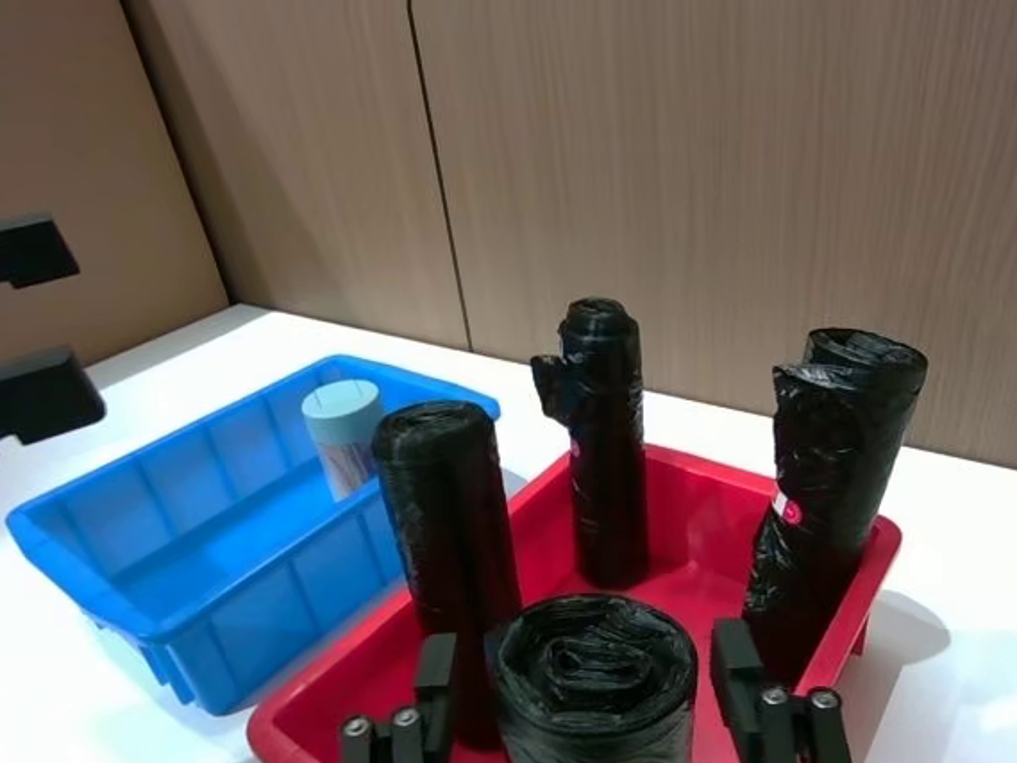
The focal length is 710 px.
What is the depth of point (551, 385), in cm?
34.6
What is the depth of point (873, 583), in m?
0.297
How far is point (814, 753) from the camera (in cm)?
12.8
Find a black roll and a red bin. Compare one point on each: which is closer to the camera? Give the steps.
Black roll: at (592, 688), depth: about 15.3 cm
Red bin: at (714, 556), depth: about 39.6 cm
Compare the depths: 15.3 < 39.6
Closer to the camera: black roll
